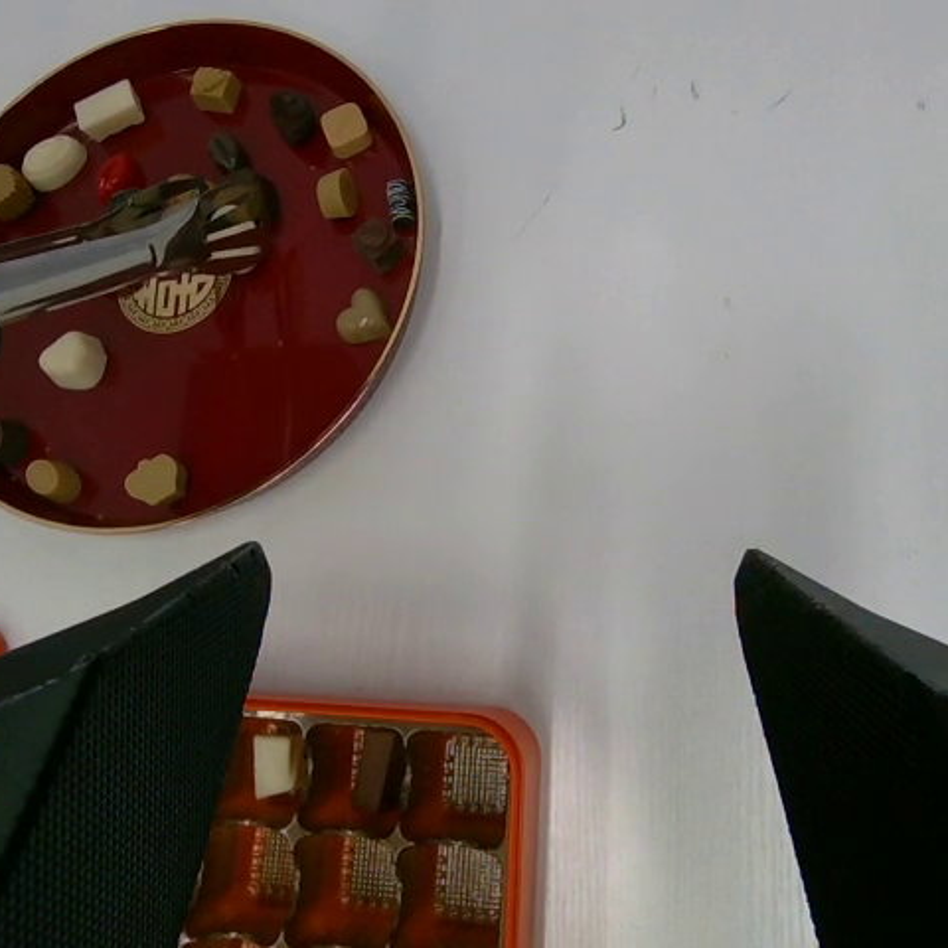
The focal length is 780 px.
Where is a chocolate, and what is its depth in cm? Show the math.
Pixel: (293, 109)
Edges: (281, 91), (306, 141)
Size in the image = √((306 - 281)² + (141 - 91)²) = 56 px
Physical size ≈ 3.3 cm
Depth = focal length × physical size / size in the image = 780 × 3.3 / 56 = 46.0 cm
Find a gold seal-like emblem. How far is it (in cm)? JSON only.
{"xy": [168, 305], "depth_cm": 42.7}
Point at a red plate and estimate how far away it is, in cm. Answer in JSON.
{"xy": [239, 394], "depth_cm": 40.7}
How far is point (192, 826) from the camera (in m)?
0.12
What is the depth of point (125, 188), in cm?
44.1
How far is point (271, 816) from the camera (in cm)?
33.4
